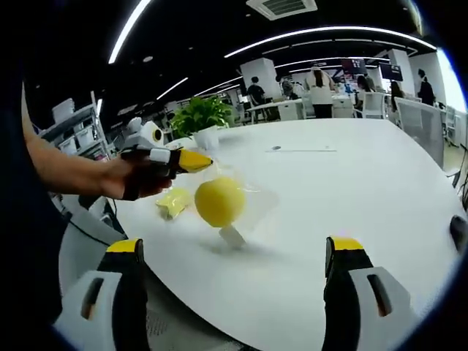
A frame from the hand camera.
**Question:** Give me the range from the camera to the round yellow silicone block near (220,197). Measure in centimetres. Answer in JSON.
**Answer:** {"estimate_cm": 21.5}

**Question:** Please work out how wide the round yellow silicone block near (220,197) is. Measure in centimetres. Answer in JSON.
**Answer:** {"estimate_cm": 7.6}

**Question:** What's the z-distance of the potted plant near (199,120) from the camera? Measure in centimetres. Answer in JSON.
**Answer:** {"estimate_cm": 81.8}

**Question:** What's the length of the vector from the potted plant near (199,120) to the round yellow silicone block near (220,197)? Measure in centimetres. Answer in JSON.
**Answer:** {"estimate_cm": 71.2}

